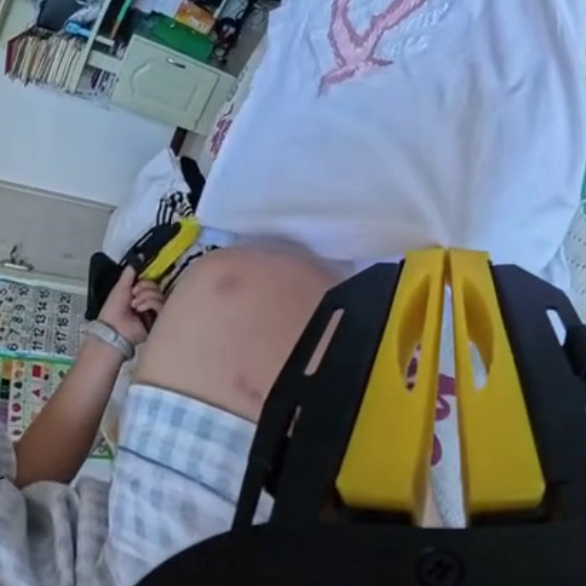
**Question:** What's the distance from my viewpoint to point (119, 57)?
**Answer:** 1.9m

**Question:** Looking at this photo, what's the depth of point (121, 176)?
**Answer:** 2.9m

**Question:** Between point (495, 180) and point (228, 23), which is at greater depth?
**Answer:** point (228, 23)

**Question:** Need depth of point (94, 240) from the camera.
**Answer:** 2.6m

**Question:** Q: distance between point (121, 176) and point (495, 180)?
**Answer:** 3.1m

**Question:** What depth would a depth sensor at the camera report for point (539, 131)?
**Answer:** 0.2m

